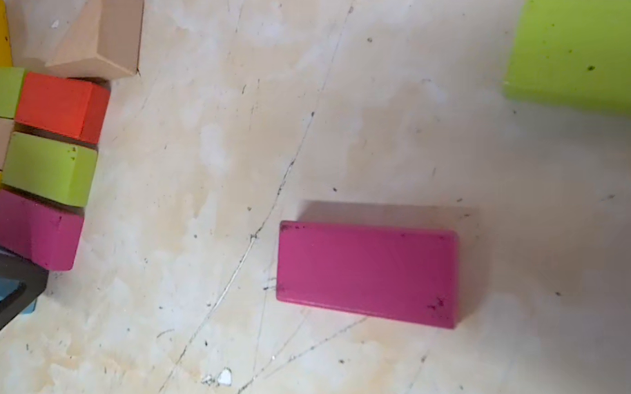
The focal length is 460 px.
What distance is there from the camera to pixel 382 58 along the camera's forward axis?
18.9cm

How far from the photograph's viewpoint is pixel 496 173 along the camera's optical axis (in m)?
0.173

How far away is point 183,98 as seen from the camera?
21.9 cm

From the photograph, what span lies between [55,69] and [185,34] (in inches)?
2.85

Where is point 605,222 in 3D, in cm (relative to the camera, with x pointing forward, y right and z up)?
(16.2, 8.3, -0.6)

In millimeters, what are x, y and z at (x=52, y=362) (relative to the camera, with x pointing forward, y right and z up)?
(230, -141, -84)

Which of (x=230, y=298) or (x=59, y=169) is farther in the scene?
(x=59, y=169)

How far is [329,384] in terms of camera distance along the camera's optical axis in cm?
18.3

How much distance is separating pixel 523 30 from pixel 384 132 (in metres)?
0.053

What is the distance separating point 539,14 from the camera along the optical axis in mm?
160

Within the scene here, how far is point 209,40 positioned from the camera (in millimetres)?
218

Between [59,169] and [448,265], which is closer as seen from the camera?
[448,265]

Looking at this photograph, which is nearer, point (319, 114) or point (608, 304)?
point (608, 304)

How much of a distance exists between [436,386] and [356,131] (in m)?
0.088

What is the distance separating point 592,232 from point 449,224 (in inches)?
1.51

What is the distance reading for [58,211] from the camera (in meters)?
0.227

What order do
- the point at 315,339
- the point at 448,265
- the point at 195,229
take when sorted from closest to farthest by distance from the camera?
the point at 448,265, the point at 315,339, the point at 195,229

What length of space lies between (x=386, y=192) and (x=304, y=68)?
0.197 feet

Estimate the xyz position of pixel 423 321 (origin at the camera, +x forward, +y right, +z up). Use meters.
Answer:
(0.161, 0.032, -0.036)

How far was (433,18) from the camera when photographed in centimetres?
18.5

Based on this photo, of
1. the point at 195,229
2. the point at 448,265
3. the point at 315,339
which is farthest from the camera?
the point at 195,229

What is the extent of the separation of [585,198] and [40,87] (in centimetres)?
25.4

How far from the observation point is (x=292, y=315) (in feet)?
0.625
